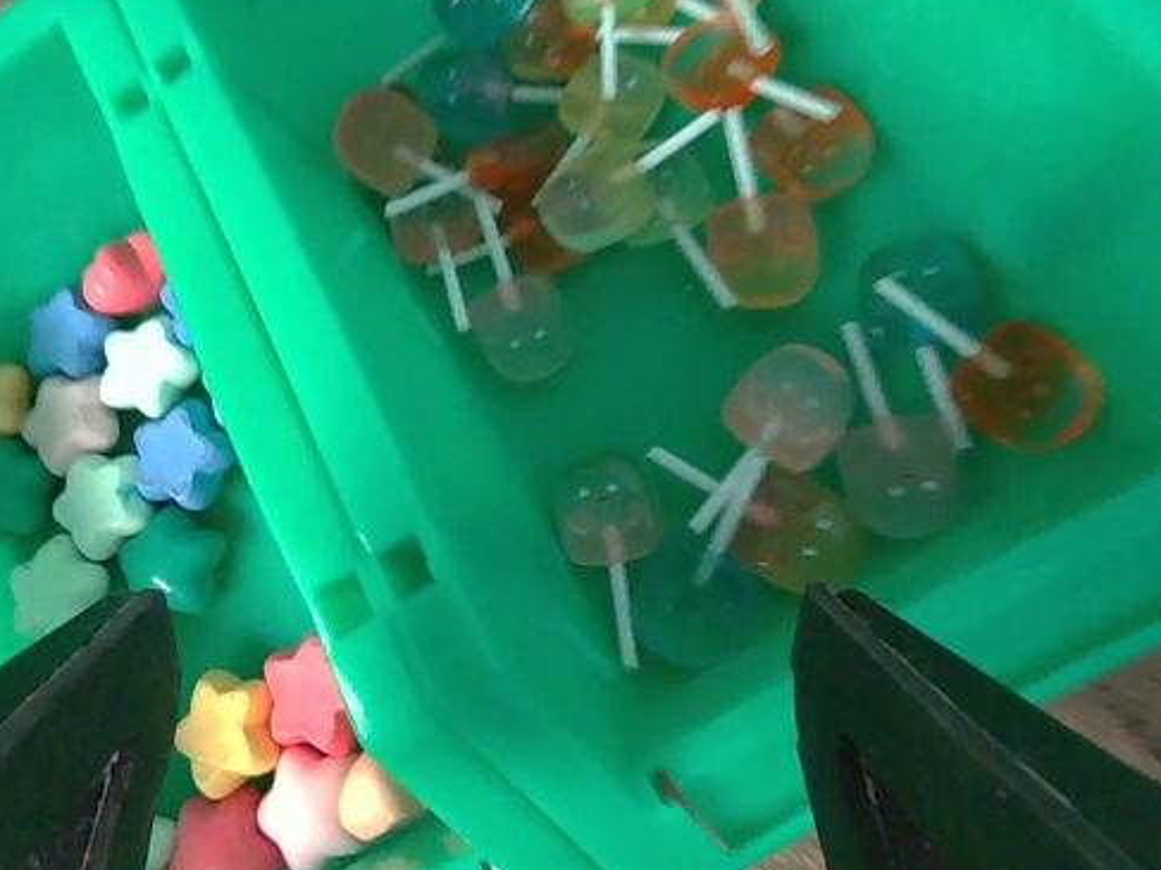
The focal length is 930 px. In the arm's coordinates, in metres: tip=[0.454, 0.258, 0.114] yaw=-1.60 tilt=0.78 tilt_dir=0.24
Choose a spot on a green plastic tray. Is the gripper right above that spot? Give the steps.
Green plastic tray: at (261, 411)
Going straight down, the gripper lands at: (562, 636)
Error right in the picture ≈ -0.038 m
Error up in the picture ≈ 0.031 m
Picture right, in the arm's axes = (cos(yaw), sin(yaw)) = (cos(-1.60), sin(-1.60)) = (-0.029, -1.000)
Picture up, in the arm's axes = (-sin(yaw), cos(yaw)) = (1.000, -0.029)
Move = error right · picture right + error up · picture up = -0.038 · (-0.029, -1.000) + 0.031 · (1.000, -0.029) = (0.032, 0.037) m
Target = tip + move = (0.454, 0.258) + (0.032, 0.037) = (0.486, 0.295) m
Distance to move = √(0.032² + 0.037²) = 0.049 m
Lined up (within 0.02 m)? 0.049 ≥ 0.02, so no
